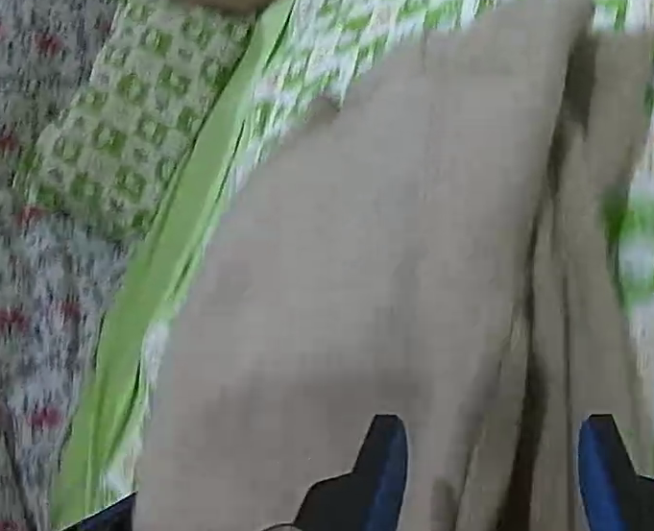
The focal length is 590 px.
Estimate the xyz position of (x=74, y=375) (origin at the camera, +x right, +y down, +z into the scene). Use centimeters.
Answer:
(-32.1, 13.0, 68.4)

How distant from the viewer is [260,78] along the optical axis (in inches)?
24.56

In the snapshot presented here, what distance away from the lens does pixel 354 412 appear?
18.3 centimetres

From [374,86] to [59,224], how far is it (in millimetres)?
618

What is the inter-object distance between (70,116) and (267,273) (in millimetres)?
630

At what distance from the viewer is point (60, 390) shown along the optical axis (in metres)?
0.675

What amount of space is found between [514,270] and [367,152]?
11.3 cm

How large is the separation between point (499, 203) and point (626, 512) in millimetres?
118

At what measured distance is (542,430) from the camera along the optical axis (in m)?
0.151

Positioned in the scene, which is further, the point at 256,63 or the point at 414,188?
the point at 256,63

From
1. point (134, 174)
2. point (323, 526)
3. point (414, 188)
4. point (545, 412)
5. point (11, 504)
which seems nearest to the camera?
point (323, 526)

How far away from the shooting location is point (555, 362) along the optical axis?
156mm

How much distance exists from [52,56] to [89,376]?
1.437ft

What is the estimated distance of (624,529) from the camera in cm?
7.5

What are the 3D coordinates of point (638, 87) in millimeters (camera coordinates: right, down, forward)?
(129, -78, 220)

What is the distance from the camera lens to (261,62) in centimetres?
65.8

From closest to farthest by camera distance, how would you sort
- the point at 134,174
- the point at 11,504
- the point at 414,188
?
the point at 414,188
the point at 11,504
the point at 134,174

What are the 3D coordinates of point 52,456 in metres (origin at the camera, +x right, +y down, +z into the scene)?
(-0.343, 0.217, 0.635)

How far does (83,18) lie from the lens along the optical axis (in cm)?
76.4

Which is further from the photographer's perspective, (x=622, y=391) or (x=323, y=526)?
(x=622, y=391)

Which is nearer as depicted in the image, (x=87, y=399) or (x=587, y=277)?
(x=587, y=277)

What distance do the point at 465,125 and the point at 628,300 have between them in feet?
0.294

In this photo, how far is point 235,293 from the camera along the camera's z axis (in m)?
0.265
